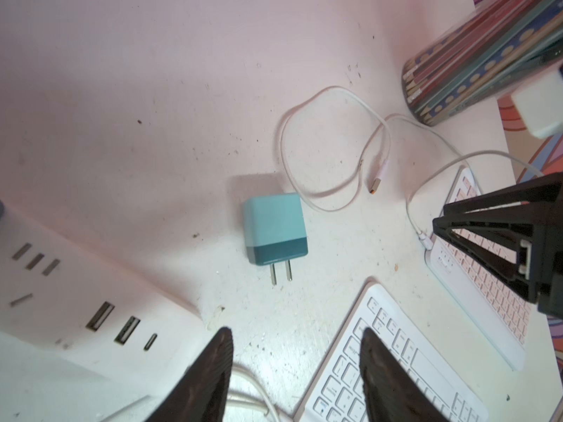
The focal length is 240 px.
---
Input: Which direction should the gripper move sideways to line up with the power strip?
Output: left
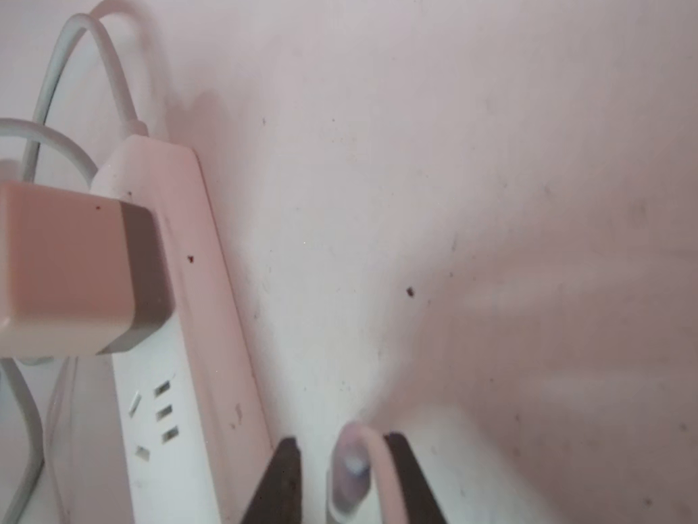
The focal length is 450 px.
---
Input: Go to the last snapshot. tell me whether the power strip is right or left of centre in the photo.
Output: left
